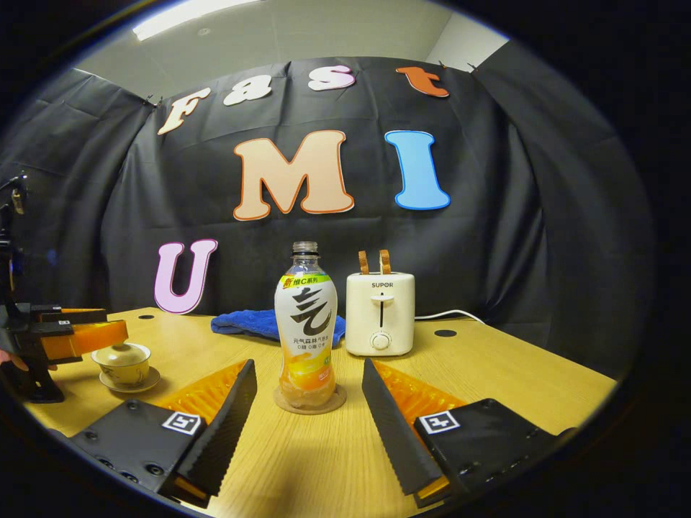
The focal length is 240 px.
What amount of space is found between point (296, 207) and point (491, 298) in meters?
0.688

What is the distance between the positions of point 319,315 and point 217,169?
80.0cm

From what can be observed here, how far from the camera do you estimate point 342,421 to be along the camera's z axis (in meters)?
0.200

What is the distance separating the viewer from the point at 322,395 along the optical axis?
0.225 m

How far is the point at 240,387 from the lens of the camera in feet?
0.317

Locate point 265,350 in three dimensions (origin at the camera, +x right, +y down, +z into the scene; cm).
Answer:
(-16.0, 21.4, 41.9)

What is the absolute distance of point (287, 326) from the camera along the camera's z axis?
0.696ft

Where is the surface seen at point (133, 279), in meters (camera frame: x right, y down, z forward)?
(-0.929, 0.098, 0.695)

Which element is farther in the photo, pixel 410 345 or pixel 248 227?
pixel 248 227

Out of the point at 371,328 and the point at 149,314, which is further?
the point at 149,314

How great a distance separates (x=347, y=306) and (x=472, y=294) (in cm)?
44.3

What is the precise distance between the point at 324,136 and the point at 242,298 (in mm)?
685

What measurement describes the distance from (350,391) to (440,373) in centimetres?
15.1

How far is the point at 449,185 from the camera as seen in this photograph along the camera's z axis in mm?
636

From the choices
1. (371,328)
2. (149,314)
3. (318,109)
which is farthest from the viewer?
(318,109)

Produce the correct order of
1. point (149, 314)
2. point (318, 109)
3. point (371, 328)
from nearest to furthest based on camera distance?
point (371, 328) → point (149, 314) → point (318, 109)

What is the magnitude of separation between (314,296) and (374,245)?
47.7cm

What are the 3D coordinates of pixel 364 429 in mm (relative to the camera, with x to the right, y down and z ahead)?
(30, 207, 185)

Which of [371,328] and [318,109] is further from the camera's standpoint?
[318,109]

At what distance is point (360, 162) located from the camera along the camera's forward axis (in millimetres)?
670

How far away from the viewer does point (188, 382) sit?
0.769ft

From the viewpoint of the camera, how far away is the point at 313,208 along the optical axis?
67.6 cm

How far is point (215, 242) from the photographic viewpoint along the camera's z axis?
69.4 centimetres
